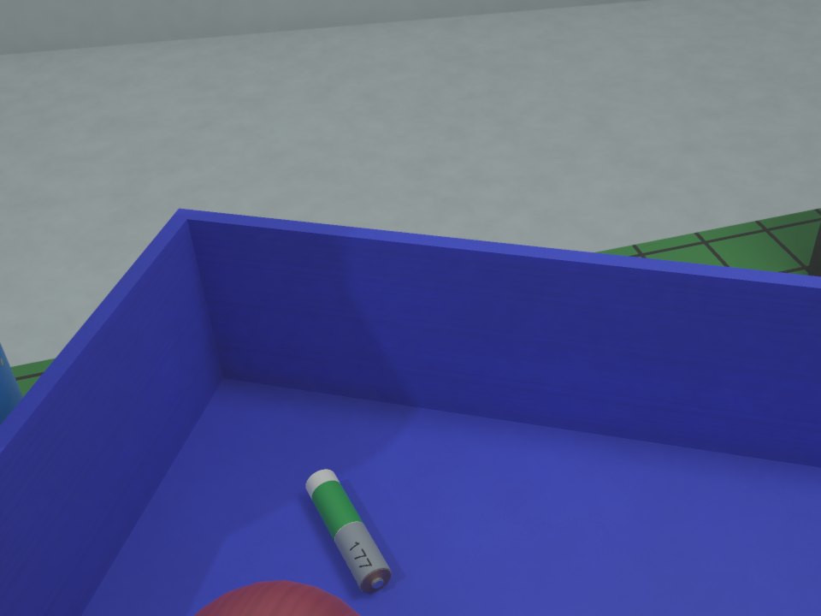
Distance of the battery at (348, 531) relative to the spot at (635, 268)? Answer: 5 inches
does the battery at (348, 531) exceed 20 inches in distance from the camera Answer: no
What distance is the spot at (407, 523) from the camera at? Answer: 12 inches
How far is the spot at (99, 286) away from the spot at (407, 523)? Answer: 53 inches
